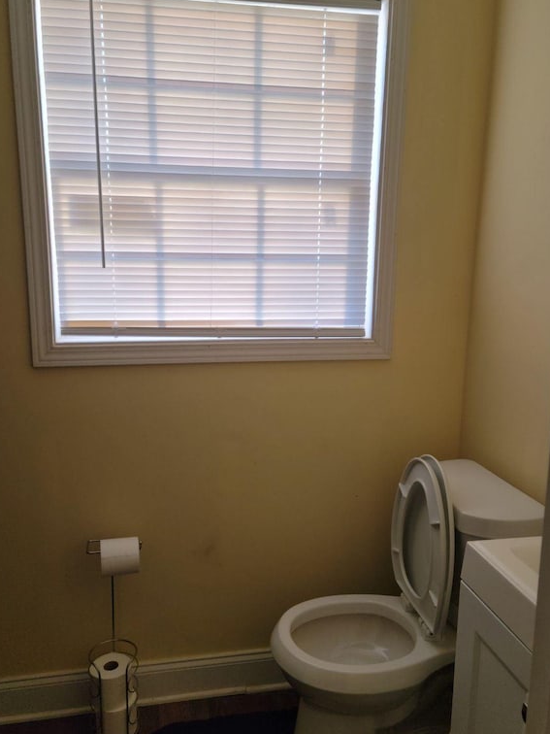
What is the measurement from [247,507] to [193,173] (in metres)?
1.09

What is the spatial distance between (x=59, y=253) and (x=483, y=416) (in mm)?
1439

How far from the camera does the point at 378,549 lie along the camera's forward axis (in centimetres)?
221

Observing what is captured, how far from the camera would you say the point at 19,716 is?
2.02m

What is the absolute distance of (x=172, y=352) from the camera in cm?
195

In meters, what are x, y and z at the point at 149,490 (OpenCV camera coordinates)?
(-0.41, 0.40, 2.01)

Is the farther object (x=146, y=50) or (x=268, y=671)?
(x=268, y=671)

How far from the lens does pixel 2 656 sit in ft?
6.57

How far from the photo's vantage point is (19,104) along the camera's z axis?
1.75 meters

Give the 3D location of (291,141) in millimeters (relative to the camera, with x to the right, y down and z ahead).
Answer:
(51, -706, 1974)

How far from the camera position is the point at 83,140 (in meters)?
1.85

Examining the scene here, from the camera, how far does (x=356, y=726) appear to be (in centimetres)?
172

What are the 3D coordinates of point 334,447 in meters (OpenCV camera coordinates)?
(0.20, 0.27, 2.13)

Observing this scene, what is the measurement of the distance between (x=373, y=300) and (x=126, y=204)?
841 mm

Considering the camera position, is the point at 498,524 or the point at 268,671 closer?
the point at 498,524

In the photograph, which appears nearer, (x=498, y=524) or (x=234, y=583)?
(x=498, y=524)

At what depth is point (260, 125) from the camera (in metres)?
1.94

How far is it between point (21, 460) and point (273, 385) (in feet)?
2.69

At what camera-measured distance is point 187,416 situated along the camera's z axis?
200 cm

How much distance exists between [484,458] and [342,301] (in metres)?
0.70

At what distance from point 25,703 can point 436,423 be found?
1.66 meters
